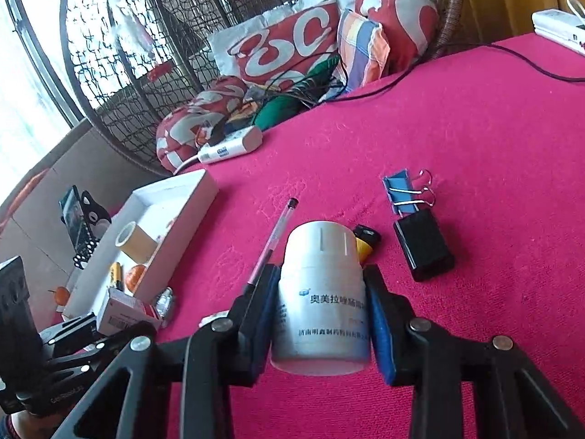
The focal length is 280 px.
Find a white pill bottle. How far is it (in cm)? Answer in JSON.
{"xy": [321, 300], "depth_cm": 9.1}
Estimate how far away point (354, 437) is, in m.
0.116
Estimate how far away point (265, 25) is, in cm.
84.5
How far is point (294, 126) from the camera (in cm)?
44.7
